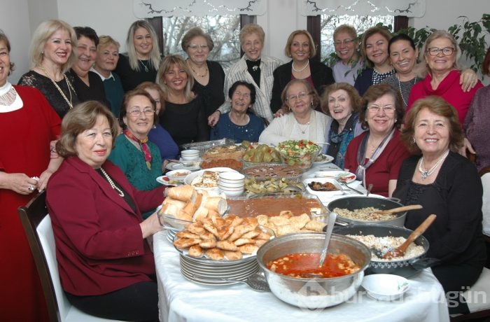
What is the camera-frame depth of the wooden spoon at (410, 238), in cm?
152.0
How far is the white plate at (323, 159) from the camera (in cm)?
333.0
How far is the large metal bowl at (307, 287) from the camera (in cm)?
125.9
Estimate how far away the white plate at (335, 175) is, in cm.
281.1
